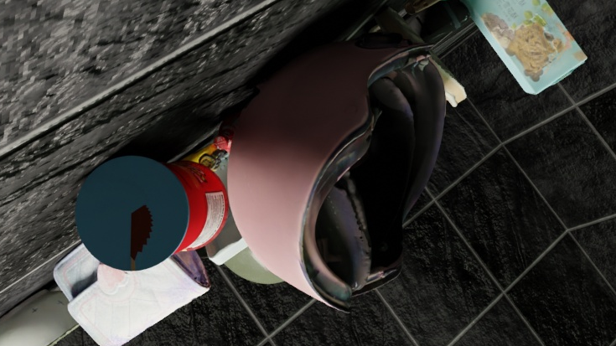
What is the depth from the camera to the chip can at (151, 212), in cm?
64.1
